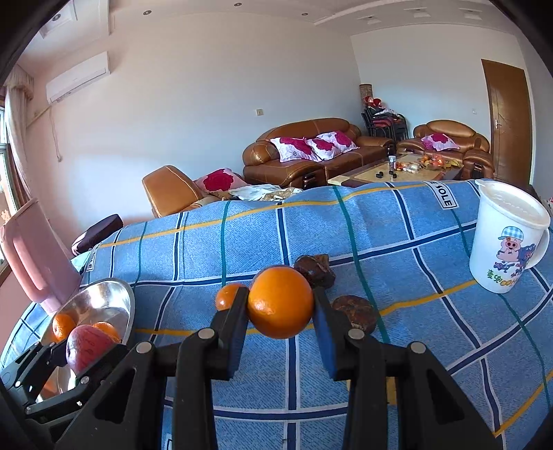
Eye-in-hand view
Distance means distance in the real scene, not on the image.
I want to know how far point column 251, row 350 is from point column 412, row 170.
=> 1749 mm.
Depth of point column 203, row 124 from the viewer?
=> 2124 mm.
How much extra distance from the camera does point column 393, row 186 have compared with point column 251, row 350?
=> 85 mm.
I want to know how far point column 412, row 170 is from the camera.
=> 1381 mm.
